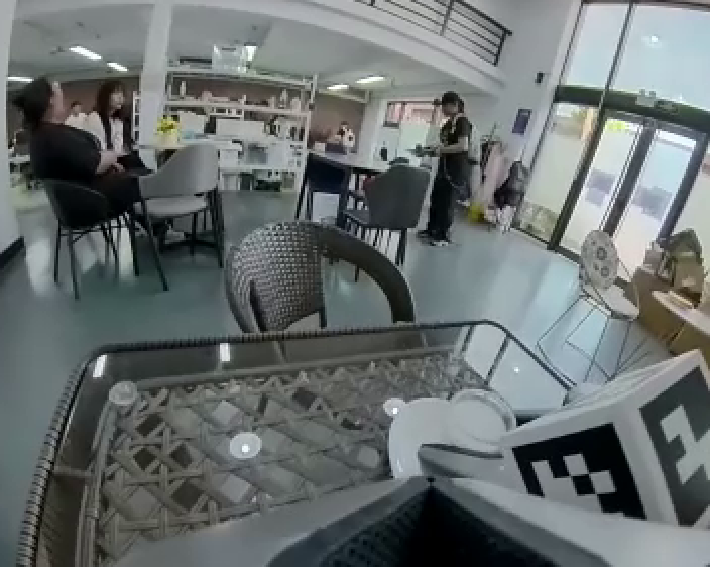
Can you measure the spot at pixel [214, 182] to the spot at pixel [216, 275], in metres? Round it. Just the number.

0.57

Distance from the spot at pixel [222, 479] to the spot at pixel [337, 348], in metres? Round it. Just the number.

0.21

Taking depth into account, what's the distance between the spot at pixel [551, 136] and the spot at pixel [565, 467], in metres? Round it. Just the number.

5.65

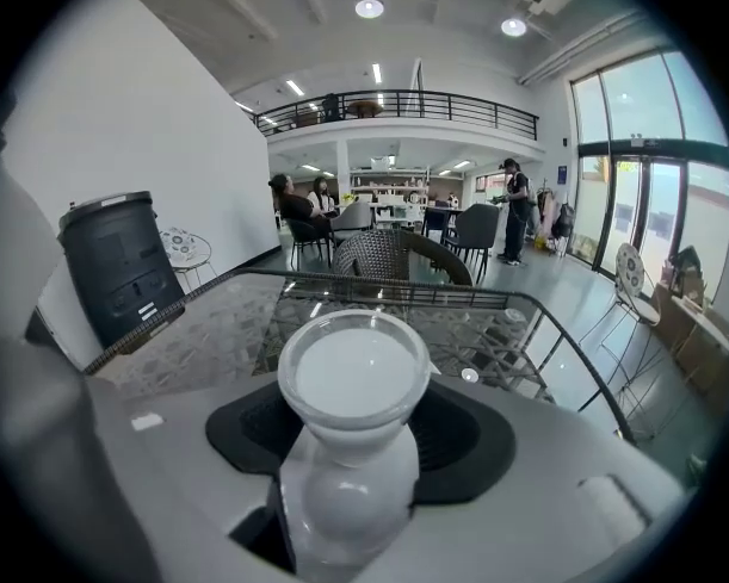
Can you measure the spot at pixel [259, 230] to the spot at pixel [488, 169], in metres? Round it. Just the number.

6.46

Distance from the spot at pixel [384, 264] to the spot at pixel [323, 191], in metres? Round it. Just the number.

2.44

Taking depth into account, what's the distance between the spot at pixel [323, 254] and the spot at pixel [475, 185], in metres? Round it. Just the number.

5.57

